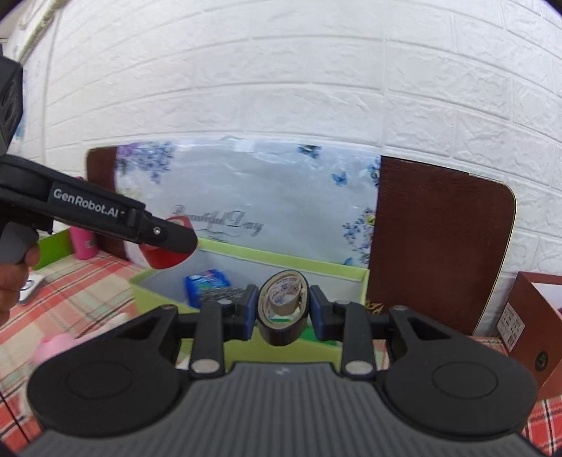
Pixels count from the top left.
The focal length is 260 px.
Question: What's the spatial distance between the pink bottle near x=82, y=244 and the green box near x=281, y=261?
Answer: 49.7 cm.

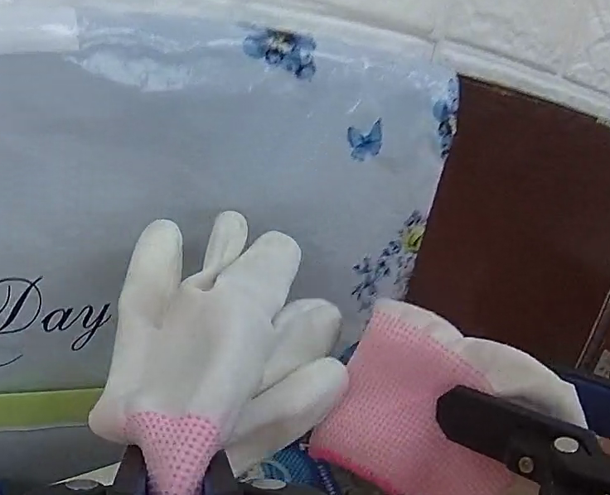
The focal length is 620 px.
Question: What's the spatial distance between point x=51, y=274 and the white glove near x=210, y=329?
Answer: 10.2 cm.

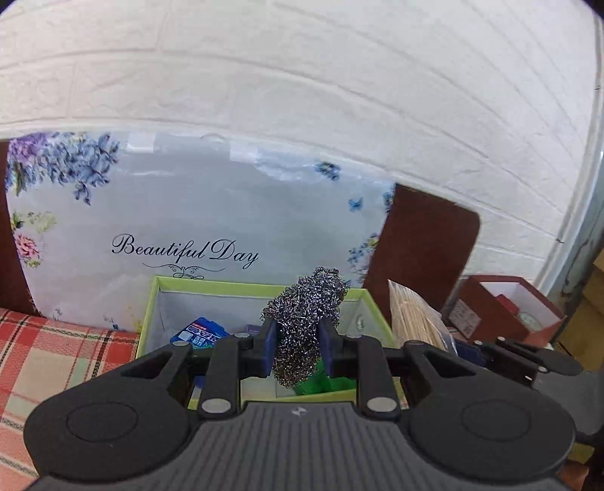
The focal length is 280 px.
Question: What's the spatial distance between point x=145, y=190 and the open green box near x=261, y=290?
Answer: 18.1 cm.

